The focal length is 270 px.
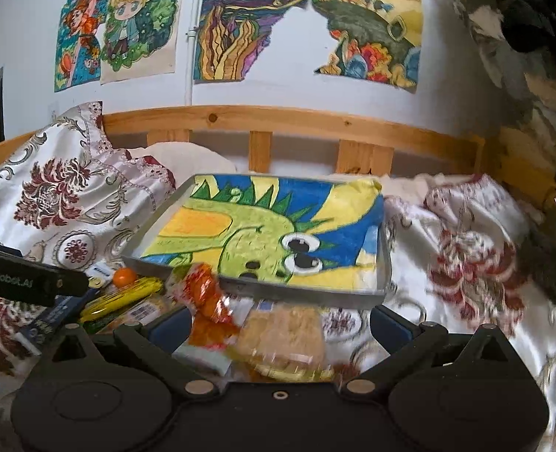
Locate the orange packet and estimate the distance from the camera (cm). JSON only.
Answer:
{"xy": [208, 300], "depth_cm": 27.1}

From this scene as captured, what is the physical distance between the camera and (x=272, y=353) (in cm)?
19.7

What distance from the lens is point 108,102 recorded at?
62.4cm

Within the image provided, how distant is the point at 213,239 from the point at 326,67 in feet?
1.465

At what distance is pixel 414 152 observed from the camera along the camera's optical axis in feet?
1.714

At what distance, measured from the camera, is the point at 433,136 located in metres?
0.501

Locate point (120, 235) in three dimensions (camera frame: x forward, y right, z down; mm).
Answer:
(410, -266, 13)

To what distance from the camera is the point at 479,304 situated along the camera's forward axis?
25.1 centimetres

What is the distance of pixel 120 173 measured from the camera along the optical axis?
1.561ft

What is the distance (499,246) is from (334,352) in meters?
0.250

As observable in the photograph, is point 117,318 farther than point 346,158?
No

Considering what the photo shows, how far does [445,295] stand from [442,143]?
0.378 meters

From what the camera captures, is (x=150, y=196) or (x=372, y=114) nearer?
(x=150, y=196)

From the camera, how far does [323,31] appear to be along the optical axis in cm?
50.1

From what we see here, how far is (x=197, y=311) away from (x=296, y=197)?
279mm

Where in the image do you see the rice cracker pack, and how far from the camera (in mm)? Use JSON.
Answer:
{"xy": [281, 337], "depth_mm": 220}

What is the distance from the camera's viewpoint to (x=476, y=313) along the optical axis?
0.246m

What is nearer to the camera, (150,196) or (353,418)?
(353,418)

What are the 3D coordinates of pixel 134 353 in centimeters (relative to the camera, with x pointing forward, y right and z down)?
(6.4, -4.1, 3.5)
